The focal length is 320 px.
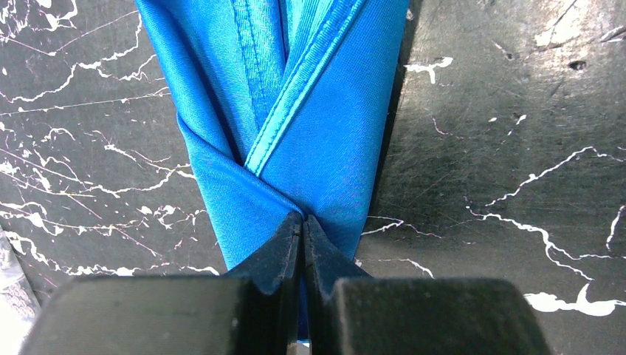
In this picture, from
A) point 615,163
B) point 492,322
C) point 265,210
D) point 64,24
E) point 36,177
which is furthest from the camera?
point 36,177

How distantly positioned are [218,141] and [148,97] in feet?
0.216

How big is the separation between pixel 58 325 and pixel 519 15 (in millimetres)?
133

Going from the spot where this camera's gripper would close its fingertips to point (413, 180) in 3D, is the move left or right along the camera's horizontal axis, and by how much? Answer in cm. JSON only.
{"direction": "right", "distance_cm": 4.6}

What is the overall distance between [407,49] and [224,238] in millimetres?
113

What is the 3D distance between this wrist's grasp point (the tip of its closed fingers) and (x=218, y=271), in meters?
0.080

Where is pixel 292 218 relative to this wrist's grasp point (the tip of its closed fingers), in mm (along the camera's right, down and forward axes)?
(-4, -2, -16)

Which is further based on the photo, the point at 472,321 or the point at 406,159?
the point at 406,159

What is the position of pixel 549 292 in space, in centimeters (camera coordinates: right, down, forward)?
(9.4, 4.3, 12.2)

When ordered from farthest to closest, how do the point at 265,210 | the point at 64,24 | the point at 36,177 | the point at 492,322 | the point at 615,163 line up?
the point at 36,177, the point at 64,24, the point at 265,210, the point at 615,163, the point at 492,322

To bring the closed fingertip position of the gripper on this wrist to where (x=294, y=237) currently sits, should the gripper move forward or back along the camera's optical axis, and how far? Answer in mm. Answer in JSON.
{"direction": "back", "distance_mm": 39}

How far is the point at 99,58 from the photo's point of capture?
0.182 meters

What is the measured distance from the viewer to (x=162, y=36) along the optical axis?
136mm

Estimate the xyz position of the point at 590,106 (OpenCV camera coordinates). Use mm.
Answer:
(90, -23, 100)

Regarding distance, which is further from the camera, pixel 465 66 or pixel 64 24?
pixel 64 24

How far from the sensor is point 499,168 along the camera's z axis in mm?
116

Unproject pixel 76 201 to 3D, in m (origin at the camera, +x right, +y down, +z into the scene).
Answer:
(-0.173, 0.016, 0.237)

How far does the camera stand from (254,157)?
0.139 metres

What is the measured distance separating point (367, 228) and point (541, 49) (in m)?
0.091

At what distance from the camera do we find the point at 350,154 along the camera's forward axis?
0.409 feet

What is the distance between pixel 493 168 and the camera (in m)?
0.117

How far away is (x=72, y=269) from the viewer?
27.2cm

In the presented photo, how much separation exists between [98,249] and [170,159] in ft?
0.404

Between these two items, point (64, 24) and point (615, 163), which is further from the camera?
point (64, 24)

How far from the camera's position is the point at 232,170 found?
14.0cm

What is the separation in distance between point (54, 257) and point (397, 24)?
1.075 ft

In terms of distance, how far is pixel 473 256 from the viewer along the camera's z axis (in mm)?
130
